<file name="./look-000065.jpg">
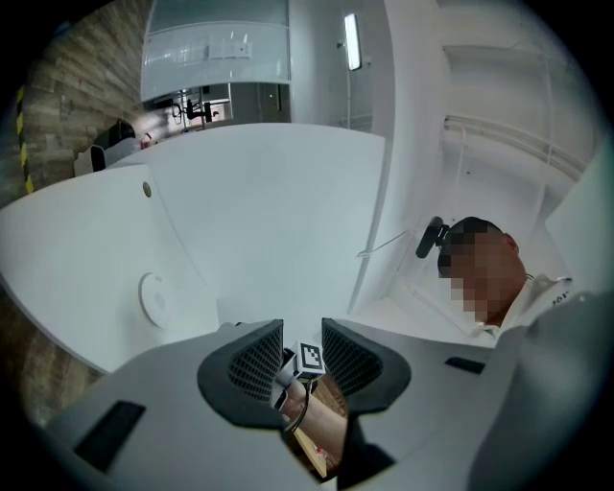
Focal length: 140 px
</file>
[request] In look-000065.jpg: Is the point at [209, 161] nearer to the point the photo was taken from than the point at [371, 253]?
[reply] Yes.
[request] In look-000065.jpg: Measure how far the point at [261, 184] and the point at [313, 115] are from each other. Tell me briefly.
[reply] Close to 248.1 cm.
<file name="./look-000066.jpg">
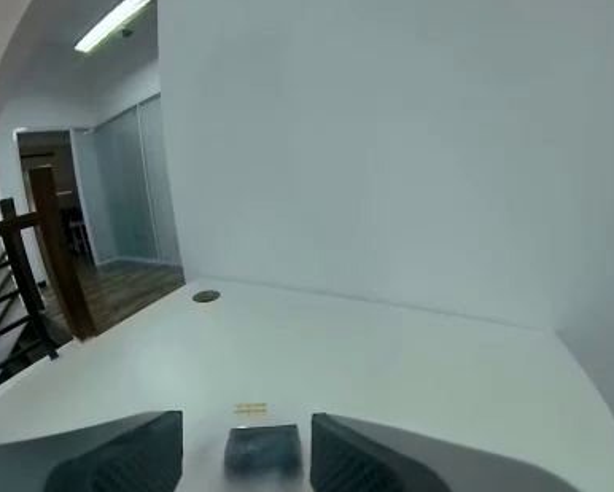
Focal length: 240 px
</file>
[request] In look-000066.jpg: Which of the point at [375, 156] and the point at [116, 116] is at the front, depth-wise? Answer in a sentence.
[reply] The point at [375, 156] is closest.
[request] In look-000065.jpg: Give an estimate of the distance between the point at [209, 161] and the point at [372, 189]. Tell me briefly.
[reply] About 110.8 cm, straight-line.
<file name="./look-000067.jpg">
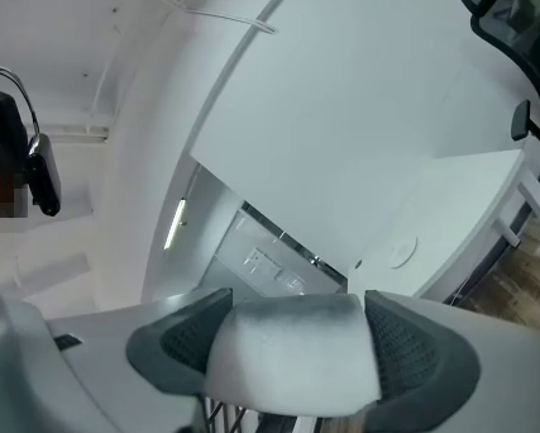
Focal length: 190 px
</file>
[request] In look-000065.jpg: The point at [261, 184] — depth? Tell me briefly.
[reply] Close to 66.0 cm.
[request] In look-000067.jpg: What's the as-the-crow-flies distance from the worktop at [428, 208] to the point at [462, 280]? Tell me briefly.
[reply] Best guess: 75.4 cm.
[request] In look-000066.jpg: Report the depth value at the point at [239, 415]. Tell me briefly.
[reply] 21.0 cm.
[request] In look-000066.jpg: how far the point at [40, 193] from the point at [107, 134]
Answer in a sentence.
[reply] I'd say 347.3 cm.
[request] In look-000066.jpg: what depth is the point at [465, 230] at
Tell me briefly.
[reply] About 41.7 cm from the camera.
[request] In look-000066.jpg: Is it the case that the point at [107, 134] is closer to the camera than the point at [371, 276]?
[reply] No.
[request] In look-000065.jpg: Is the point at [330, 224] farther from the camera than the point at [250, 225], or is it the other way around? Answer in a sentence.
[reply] The point at [330, 224] is farther.
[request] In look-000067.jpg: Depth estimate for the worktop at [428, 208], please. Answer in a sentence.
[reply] Its depth is about 62.0 cm.
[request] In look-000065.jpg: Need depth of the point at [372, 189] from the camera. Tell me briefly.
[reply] Close to 107.0 cm.
